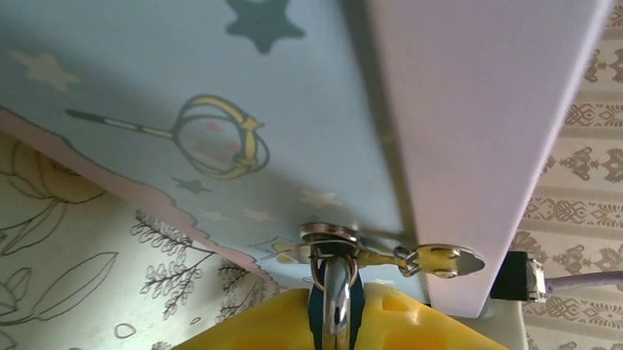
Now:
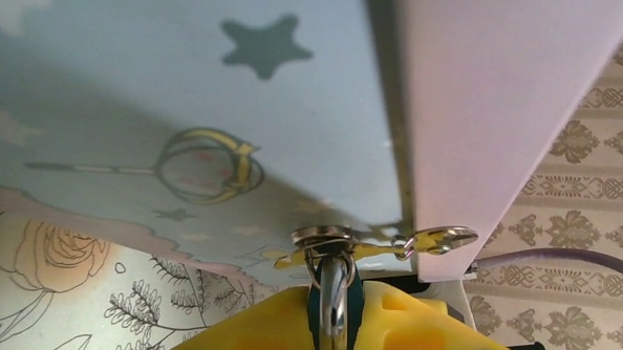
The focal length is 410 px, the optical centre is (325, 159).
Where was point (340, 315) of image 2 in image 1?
moved
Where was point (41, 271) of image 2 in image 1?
[48, 177]
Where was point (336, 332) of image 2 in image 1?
moved
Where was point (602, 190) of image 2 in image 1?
out of view
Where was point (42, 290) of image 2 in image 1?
[52, 199]
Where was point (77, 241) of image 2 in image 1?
hidden
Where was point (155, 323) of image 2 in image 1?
[190, 244]
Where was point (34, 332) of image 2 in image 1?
[47, 246]
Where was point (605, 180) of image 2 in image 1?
out of view
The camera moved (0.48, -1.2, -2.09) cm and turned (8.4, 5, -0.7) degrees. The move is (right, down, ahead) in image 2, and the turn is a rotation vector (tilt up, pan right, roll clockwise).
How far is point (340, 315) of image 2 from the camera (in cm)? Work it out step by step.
Same point in image 1: it moved, so can't triangulate
Estimated depth ≈ 7.0 cm
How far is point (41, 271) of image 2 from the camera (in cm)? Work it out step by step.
Same point in image 1: (48, 177)
Lens distortion: small
Corrected for the turn = (48, 177) rotated by (-8.4, -5, 0.7) degrees = (-14, 237)
Parallax in x = -14 - 41 = -55 px
Pixels from centre = -14 - 325 = -339 px
Depth = (focal length × move right - pixels from centre × move ahead) / parallax = (410 × 0.48 - (-339) × (-2.09)) / (-55) = (196.8 - 708.51) / (-55) = -511.71 / (-55) = 9.3 cm
